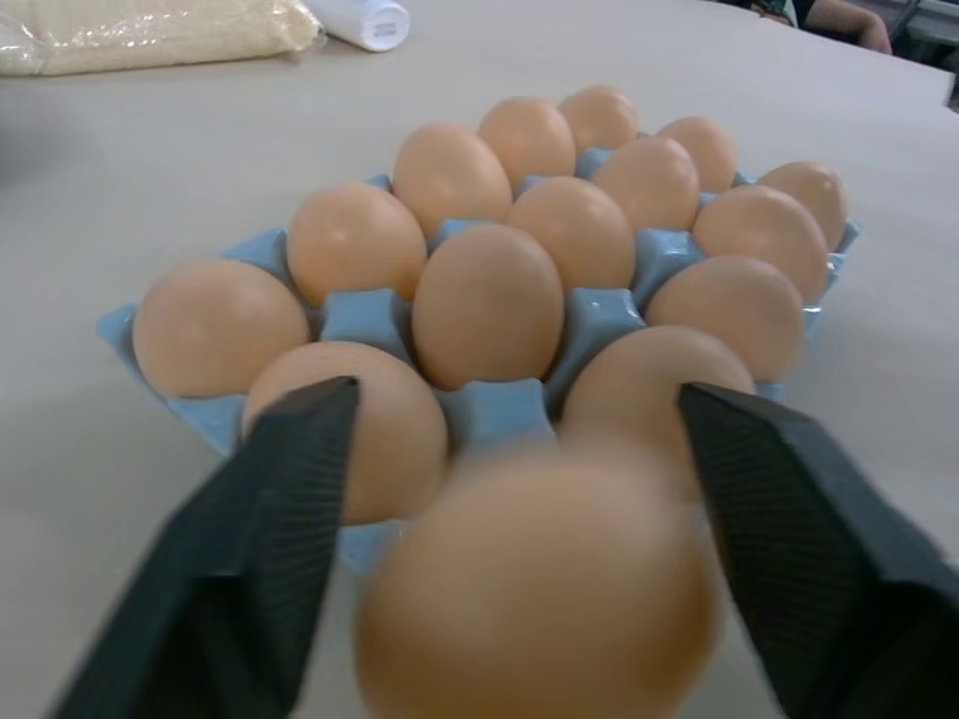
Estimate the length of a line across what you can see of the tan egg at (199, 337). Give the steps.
Actual size: about 3.7 cm
Opposite edges: (146, 380), (275, 277)
Size in the image = sqrt((275 - 146)^2 + (380 - 277)^2) = 165 px
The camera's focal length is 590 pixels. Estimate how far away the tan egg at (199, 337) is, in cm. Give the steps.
Depth = focal length * actual size / size in the image = 590 * 3.7 / 165 = 13.2 cm
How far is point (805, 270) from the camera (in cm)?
18.0
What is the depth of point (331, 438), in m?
0.089
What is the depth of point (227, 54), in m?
0.349
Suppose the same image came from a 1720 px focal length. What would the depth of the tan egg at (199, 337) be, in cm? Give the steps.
Depth = focal length * actual size / size in the image = 1720 * 3.7 / 165 = 38.6 cm
